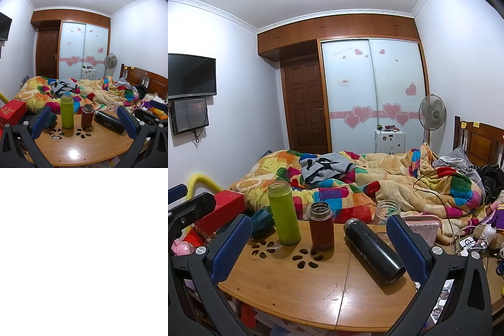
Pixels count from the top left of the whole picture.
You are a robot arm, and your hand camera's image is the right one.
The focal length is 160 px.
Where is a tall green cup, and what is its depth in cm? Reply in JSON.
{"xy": [284, 212], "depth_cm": 38.7}
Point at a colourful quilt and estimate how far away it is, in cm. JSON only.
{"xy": [373, 186], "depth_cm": 76.5}
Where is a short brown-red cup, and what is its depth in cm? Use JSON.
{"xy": [321, 225], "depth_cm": 36.3}
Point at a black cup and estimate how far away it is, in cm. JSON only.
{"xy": [374, 250], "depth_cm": 30.9}
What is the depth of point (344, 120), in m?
2.22
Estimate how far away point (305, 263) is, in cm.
35.8
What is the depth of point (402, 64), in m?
1.65
